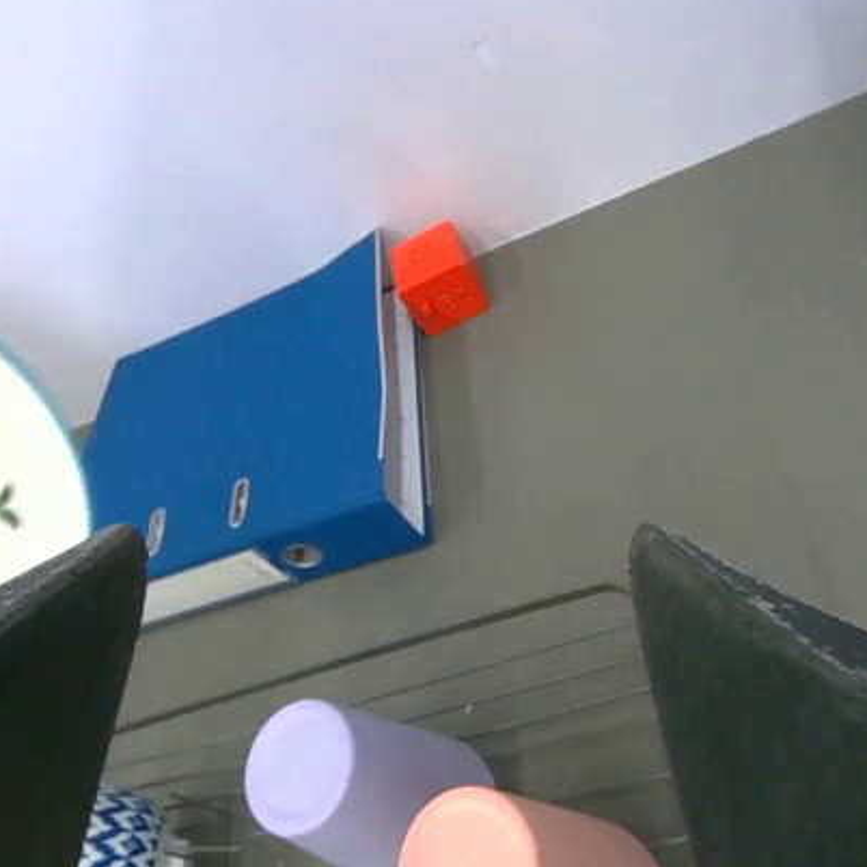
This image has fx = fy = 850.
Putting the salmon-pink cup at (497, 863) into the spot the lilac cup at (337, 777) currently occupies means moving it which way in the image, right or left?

Left.

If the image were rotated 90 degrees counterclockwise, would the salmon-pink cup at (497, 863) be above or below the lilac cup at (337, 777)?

Above.

